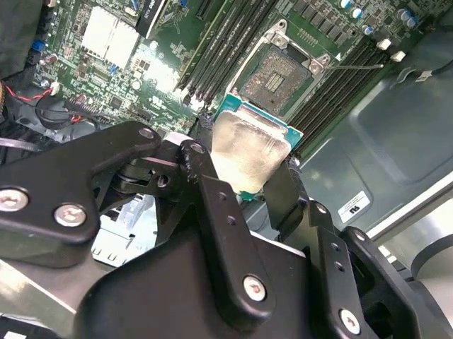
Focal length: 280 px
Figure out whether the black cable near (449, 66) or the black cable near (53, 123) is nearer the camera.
the black cable near (449, 66)
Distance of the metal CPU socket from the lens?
11 inches
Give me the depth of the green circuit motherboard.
11 inches
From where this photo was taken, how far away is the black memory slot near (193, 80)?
11 inches
